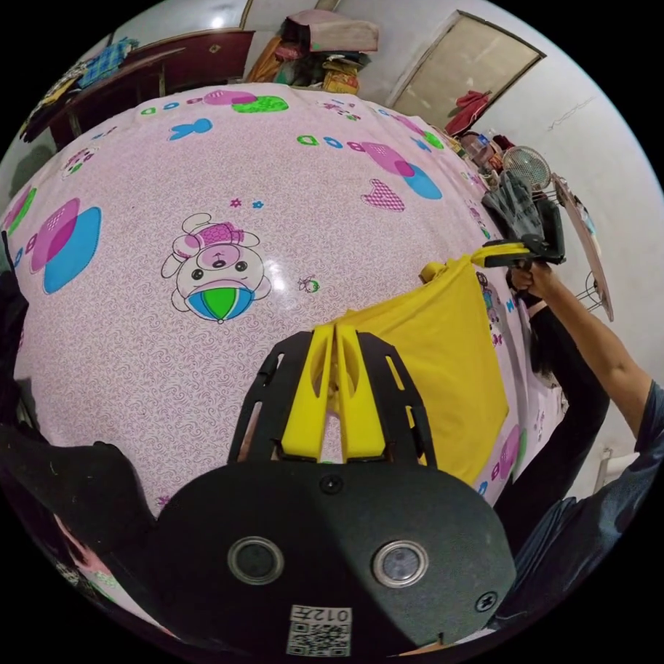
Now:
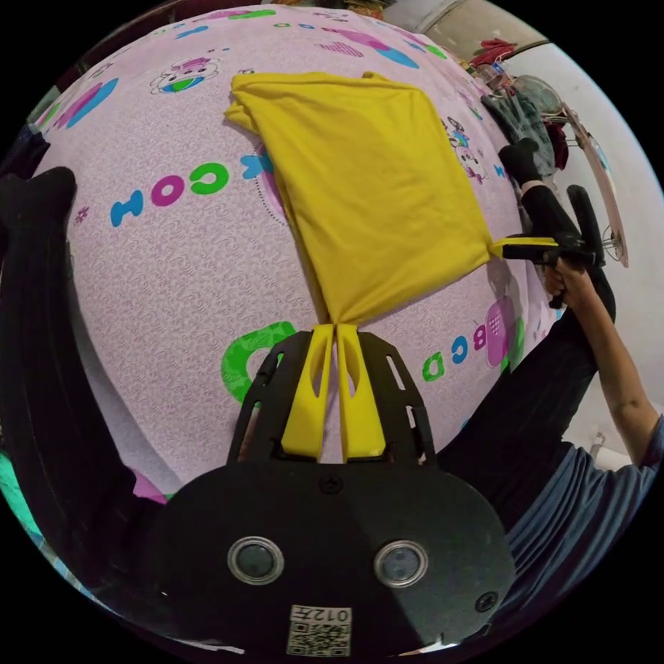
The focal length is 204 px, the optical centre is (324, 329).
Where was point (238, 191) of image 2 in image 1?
hidden
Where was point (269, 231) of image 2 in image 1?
hidden
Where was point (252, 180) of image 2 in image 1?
hidden
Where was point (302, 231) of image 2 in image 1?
hidden
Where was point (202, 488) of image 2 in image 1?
on the gripper
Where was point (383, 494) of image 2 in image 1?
on the gripper
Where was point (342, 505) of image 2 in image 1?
on the gripper
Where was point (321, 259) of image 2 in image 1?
hidden
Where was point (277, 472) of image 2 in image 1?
on the gripper
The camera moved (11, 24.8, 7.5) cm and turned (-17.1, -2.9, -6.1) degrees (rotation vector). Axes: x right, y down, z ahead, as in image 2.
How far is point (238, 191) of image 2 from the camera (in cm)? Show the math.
Same point in image 1: hidden, so can't triangulate
Depth ~ 16.1 cm
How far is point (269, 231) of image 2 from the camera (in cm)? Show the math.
Same point in image 1: hidden, so can't triangulate
Depth ~ 17.5 cm
